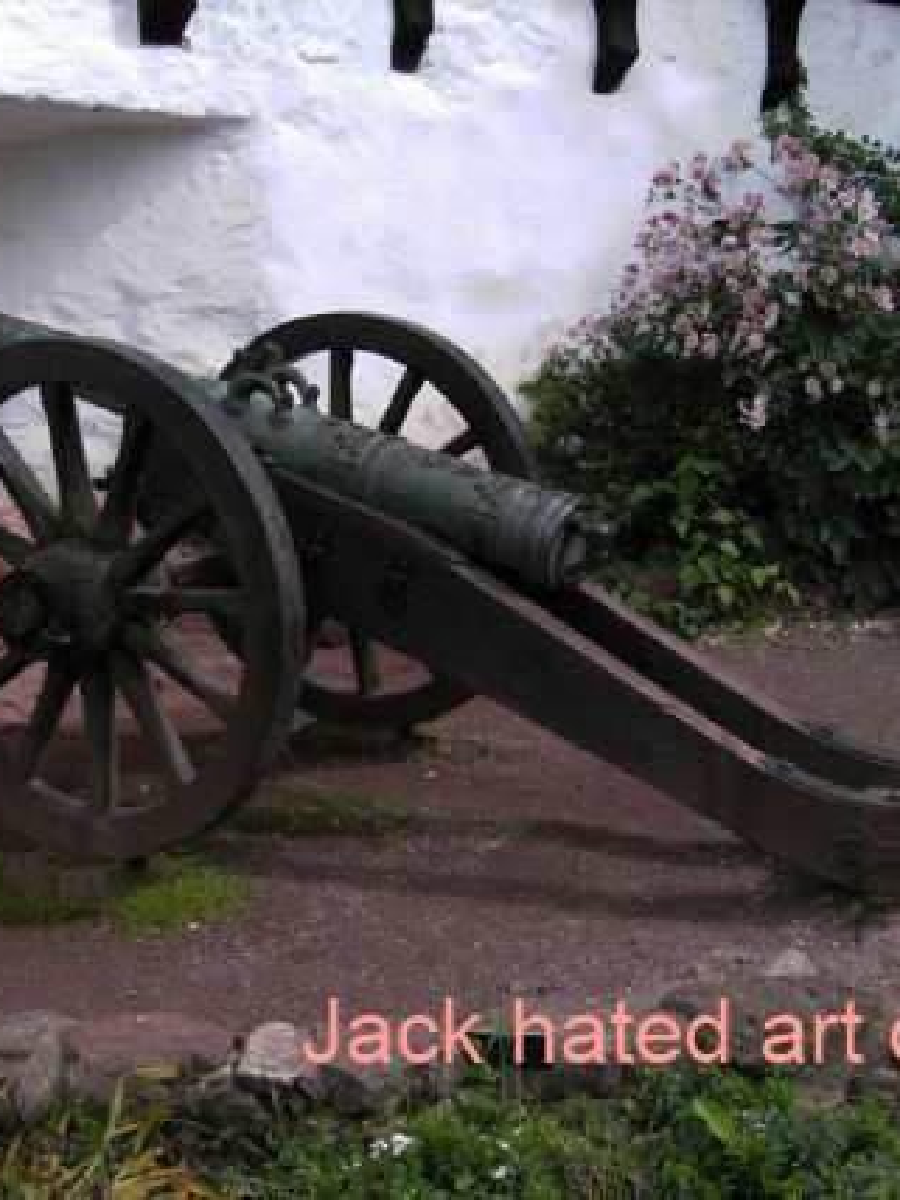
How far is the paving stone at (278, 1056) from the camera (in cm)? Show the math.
Edges: (232, 1066), (314, 1066)
Physical size ≈ 11.8 cm
Apparent size = 314 - 232 = 82 px
Focal length ≈ 1840 px
Depth = focal length × physical size / apparent size = 1840 × 11.8 / 82 = 264.8 cm
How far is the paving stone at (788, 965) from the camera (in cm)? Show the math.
Edges: (765, 971), (817, 971)
Physical size ≈ 8.3 cm
Apparent size = 817 - 765 = 52 px
Depth = focal length × physical size / apparent size = 1840 × 8.3 / 52 = 293.7 cm
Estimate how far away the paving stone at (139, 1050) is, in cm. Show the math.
Edges: (67, 1059), (232, 1049)
Physical size ≈ 24.4 cm
Apparent size = √((232 - 67)² + (1059 - 1049)²) = 165 px
Depth = focal length × physical size / apparent size = 1840 × 24.4 / 165 = 272.1 cm
